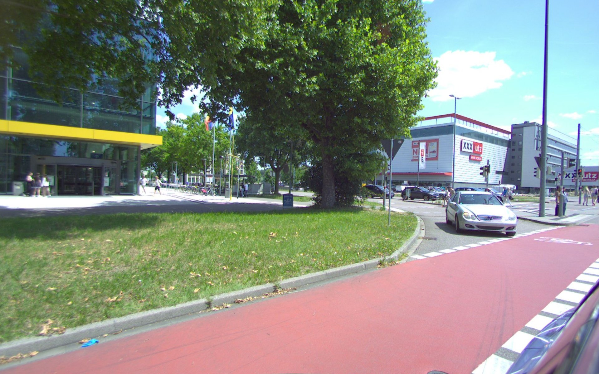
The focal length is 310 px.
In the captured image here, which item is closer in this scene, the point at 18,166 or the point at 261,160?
the point at 18,166

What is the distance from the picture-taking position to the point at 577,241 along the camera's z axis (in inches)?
345

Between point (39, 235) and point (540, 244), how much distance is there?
12.1 meters

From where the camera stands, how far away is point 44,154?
24206mm

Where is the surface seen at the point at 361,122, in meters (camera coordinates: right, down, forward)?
(3.00, -2.68, 14.08)

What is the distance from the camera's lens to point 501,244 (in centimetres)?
809

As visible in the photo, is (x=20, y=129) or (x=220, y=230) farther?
(x=20, y=129)

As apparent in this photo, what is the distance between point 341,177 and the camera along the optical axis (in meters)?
16.7

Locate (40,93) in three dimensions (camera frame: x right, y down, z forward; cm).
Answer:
(-1111, -376, 1347)

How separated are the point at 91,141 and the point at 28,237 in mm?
23066

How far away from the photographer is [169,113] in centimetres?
1271

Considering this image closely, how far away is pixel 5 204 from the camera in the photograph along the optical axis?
57.9ft

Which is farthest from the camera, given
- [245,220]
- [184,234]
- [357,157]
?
[357,157]

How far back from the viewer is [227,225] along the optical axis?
8548 mm

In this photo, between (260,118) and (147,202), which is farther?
(147,202)

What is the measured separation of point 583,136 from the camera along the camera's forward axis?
51.5 metres

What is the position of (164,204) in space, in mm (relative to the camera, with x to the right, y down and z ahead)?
(-8938, 1397, 21083)

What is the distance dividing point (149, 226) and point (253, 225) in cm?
271

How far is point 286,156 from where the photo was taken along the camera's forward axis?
37917 millimetres

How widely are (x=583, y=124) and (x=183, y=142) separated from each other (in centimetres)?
6775

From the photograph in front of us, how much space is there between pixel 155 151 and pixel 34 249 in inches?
2610

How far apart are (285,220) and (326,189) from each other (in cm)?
721

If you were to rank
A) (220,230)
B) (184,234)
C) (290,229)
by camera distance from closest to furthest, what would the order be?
(184,234) < (220,230) < (290,229)
